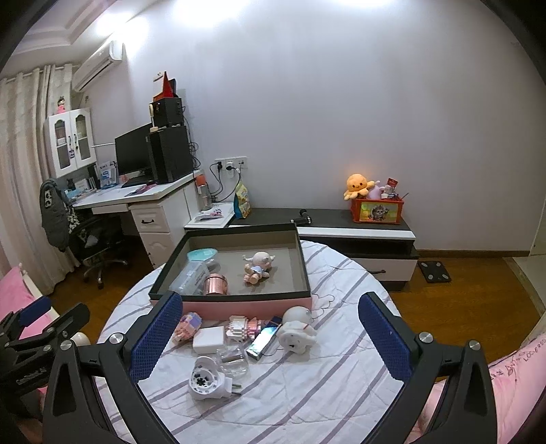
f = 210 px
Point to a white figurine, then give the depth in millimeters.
column 295, row 329, 259 millimetres
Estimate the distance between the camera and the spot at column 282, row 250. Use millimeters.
501 millimetres
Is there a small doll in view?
yes
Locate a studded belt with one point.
not in this picture
